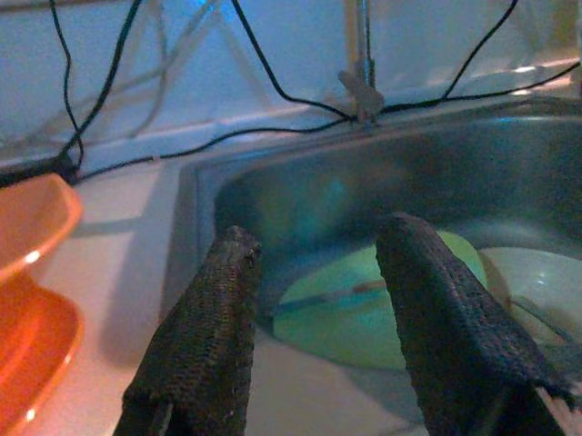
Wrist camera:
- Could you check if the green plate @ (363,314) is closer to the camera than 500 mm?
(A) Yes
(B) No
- (A) Yes
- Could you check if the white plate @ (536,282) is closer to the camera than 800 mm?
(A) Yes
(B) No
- (A) Yes
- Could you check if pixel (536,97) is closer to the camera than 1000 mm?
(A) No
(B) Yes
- (B) Yes
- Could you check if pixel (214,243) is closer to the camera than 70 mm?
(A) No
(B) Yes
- (A) No
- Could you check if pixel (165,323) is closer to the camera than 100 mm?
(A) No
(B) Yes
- (B) Yes
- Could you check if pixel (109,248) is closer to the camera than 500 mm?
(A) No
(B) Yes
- (B) Yes
